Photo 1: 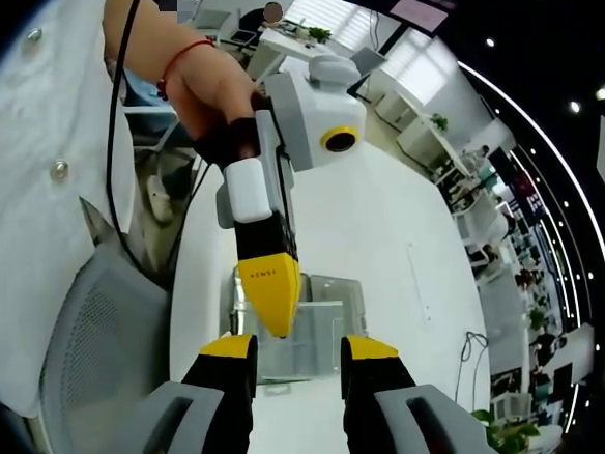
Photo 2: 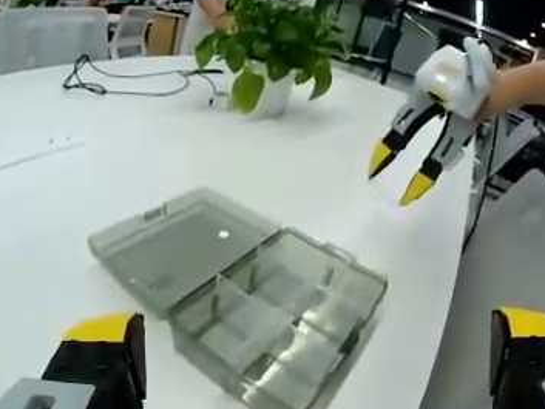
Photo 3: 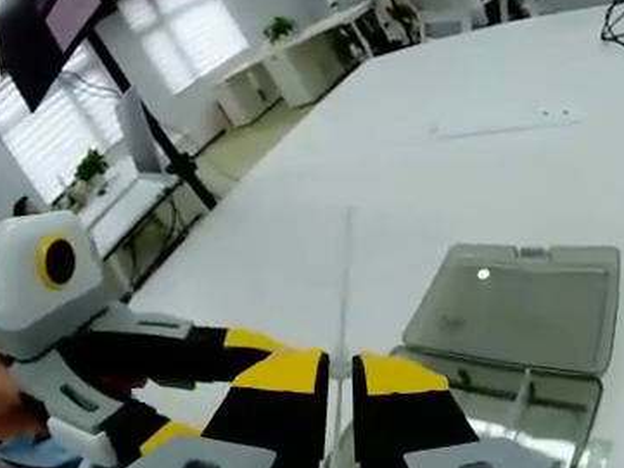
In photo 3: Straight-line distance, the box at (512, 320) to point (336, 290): 218 millimetres.
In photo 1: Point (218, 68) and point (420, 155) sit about 4187 millimetres from each other.
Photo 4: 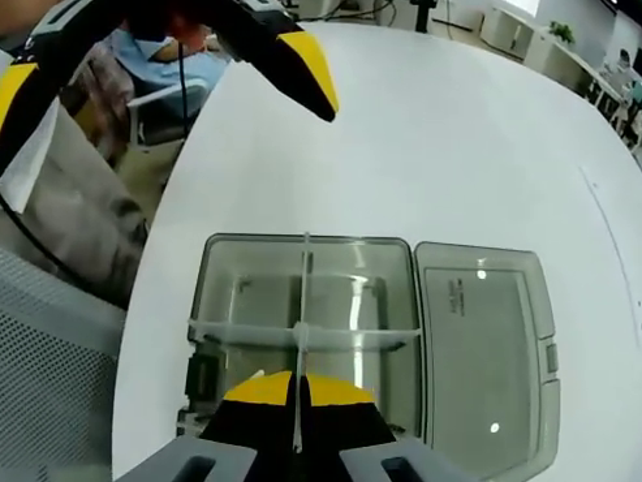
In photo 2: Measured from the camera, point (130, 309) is 257 millimetres away.
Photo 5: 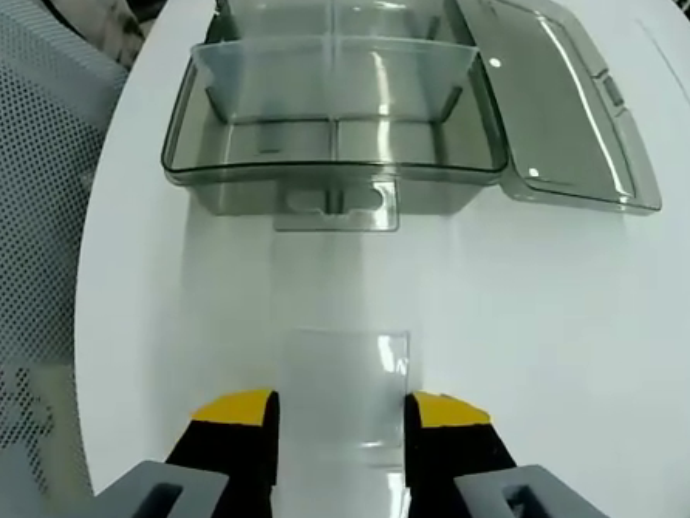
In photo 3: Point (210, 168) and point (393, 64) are 3403 millimetres apart.
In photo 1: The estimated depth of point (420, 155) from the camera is 3464 millimetres.
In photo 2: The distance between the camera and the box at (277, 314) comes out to 289 millimetres.
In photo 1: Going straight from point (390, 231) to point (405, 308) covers 221 millimetres.
